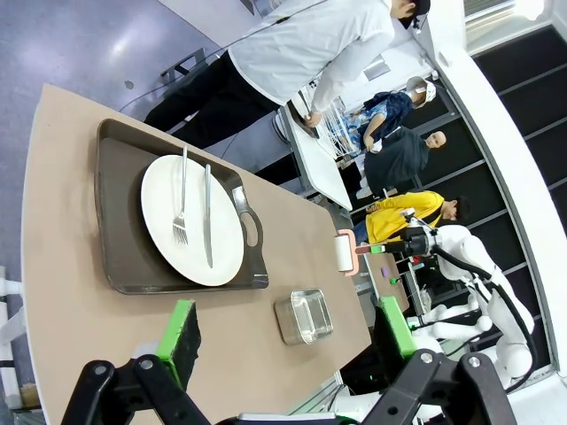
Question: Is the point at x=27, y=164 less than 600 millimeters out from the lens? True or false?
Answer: true

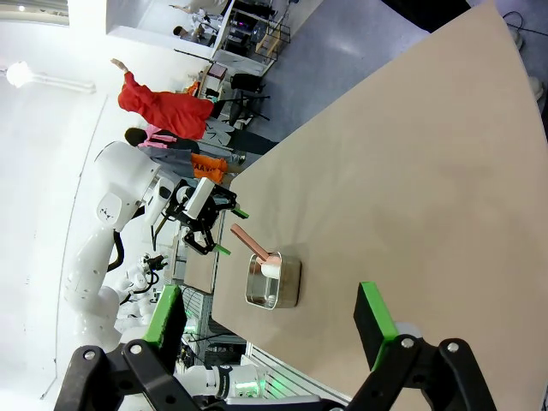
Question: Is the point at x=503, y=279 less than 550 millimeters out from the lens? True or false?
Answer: true

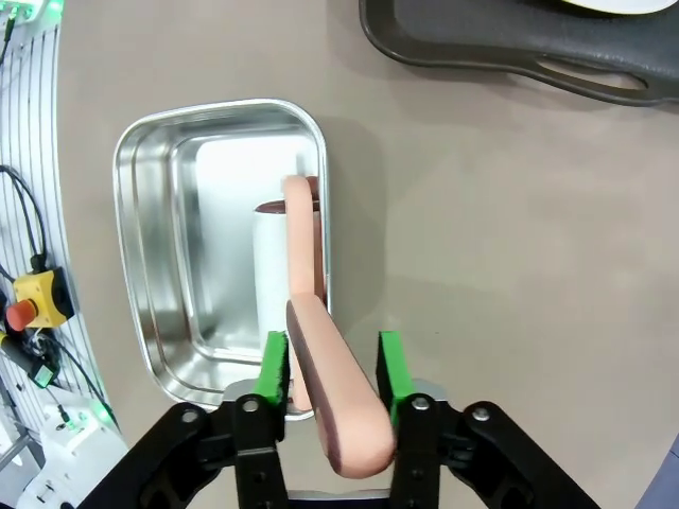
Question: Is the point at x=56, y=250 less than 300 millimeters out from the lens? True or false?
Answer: false

